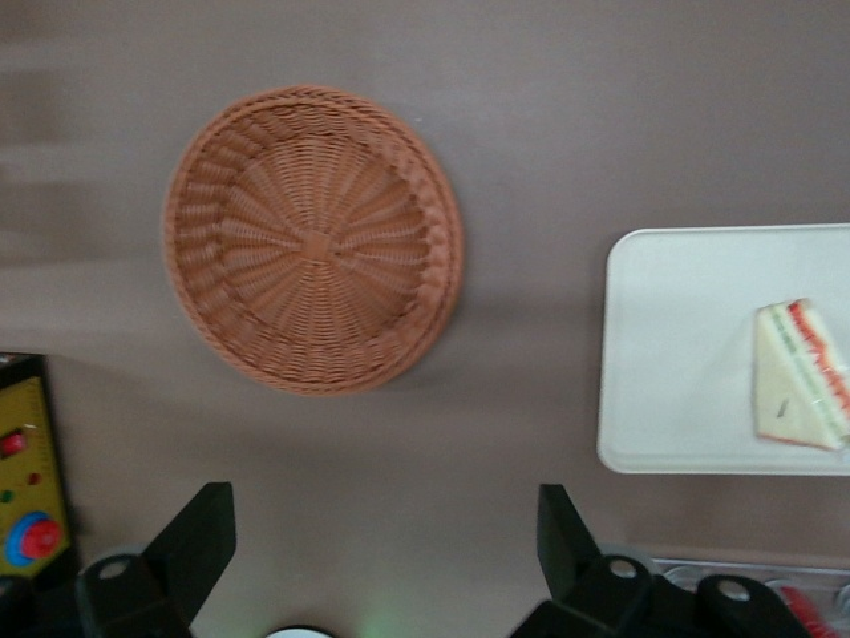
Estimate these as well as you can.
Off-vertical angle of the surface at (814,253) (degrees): 90
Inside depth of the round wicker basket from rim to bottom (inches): 1.7
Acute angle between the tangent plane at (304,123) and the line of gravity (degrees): 29
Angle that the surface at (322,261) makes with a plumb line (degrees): 88
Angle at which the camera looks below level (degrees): 75
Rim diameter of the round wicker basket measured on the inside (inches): 10.8
